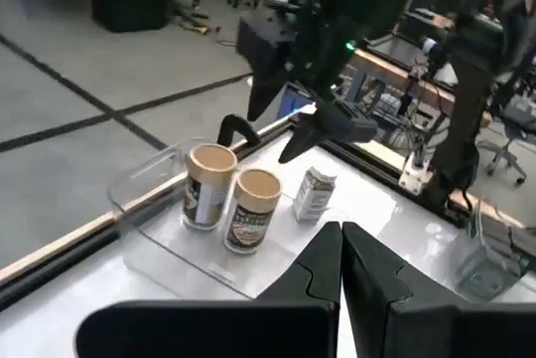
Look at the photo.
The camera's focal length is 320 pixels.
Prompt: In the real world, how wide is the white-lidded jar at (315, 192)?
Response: The white-lidded jar at (315, 192) is roughly 5.2cm across.

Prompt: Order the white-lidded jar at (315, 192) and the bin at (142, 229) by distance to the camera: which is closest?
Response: From the camera's viewpoint, the closer of the white-lidded jar at (315, 192) and the bin at (142, 229) is the bin.

